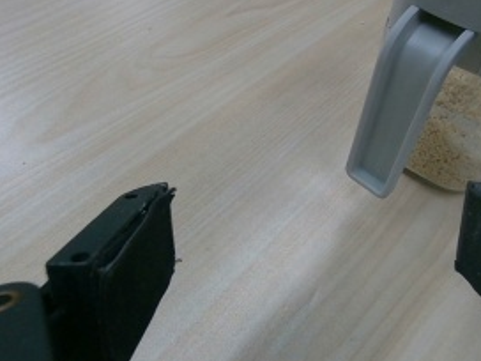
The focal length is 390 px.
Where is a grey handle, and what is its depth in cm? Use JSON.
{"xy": [425, 41], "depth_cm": 12.2}
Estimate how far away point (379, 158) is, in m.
0.154
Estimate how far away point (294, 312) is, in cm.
15.4
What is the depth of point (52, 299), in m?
0.065
